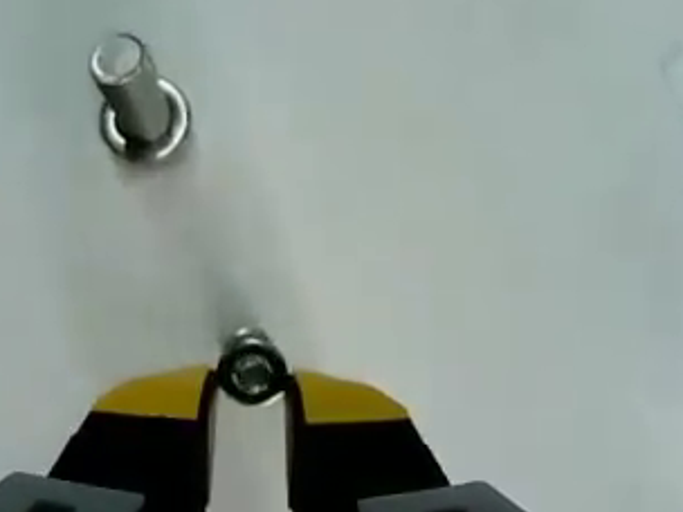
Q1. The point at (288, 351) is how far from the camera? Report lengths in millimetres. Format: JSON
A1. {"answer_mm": 185}

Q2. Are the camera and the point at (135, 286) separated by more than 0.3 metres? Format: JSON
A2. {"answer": false}

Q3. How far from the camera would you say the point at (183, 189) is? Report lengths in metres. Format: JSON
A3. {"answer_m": 0.182}

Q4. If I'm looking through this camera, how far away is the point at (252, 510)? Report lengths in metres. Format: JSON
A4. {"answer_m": 0.176}

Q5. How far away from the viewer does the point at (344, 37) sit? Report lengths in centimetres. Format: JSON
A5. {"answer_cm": 20.5}

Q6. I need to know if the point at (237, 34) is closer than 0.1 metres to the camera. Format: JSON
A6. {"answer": false}

